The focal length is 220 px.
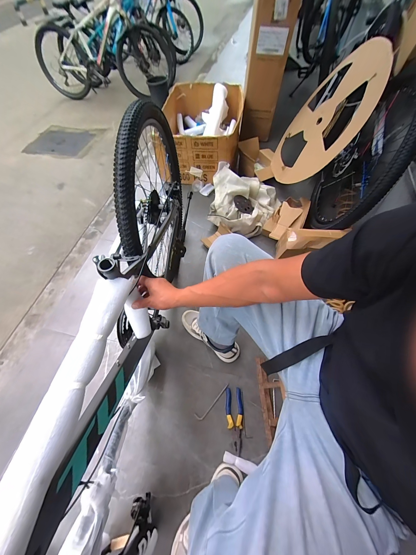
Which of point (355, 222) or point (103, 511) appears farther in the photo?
point (355, 222)

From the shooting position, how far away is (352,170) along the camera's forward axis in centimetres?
98.6

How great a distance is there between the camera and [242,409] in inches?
30.79

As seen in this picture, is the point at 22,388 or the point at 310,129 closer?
the point at 22,388

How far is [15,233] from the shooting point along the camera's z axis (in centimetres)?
157.8

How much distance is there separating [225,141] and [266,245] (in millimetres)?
577

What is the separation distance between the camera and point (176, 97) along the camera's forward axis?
4.781 ft

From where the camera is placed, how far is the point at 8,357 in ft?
3.80

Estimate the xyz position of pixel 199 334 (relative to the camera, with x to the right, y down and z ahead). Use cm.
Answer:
(-3.3, 22.2, 86.3)

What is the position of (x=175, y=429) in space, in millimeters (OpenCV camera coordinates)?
(-111, 521, 763)

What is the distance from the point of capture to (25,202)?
172.7 cm

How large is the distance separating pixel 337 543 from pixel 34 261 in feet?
6.00

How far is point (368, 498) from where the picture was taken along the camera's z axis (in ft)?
1.15

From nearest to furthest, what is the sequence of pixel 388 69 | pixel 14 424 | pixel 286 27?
pixel 388 69 → pixel 14 424 → pixel 286 27

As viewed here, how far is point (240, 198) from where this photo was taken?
115.6 centimetres

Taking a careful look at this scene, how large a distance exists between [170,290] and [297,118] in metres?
1.23

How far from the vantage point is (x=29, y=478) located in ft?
0.95

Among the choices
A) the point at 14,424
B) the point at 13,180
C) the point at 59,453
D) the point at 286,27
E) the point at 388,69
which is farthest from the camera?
the point at 13,180

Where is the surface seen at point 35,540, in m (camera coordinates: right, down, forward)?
(-0.220, 0.335, 0.284)

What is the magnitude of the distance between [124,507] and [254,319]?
2.306 ft

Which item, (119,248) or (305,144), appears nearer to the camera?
(119,248)

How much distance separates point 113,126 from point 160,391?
2.64m

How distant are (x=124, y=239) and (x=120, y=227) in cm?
3.0
